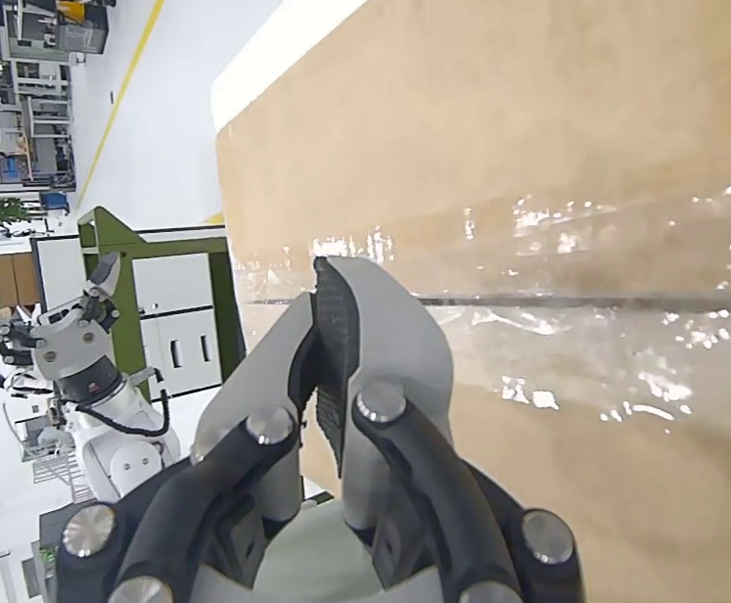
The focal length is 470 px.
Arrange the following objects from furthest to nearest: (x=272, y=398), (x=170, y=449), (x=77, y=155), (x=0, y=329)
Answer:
1. (x=77, y=155)
2. (x=170, y=449)
3. (x=0, y=329)
4. (x=272, y=398)

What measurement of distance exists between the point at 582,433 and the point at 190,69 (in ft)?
8.808

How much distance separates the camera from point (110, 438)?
45.9cm

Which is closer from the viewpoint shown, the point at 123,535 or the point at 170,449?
the point at 123,535

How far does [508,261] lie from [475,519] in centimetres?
9.7

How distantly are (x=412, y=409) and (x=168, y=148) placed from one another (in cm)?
307.7

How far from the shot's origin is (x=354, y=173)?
20.5cm

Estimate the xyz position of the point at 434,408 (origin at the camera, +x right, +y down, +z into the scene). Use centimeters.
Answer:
(1.3, 2.2, 9.5)

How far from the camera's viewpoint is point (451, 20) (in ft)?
0.493

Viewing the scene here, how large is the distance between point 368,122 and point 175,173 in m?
2.843

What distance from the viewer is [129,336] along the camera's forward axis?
78.9 cm

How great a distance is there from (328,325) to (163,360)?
1.891 metres

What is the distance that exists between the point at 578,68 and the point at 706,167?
0.136 ft

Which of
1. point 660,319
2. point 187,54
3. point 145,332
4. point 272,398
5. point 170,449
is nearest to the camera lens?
point 272,398

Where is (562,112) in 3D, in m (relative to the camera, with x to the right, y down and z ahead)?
(0.053, -0.052, 0.128)

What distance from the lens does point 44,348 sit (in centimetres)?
42.4

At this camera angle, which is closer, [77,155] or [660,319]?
[660,319]

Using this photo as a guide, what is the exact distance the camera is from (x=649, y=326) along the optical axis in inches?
4.84

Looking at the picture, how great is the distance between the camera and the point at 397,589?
0.204 feet

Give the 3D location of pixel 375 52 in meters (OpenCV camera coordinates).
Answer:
(0.003, -0.099, 0.181)

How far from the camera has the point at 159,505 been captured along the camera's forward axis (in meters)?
0.068

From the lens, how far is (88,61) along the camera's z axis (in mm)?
4068

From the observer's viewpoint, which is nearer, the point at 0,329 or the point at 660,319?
the point at 660,319
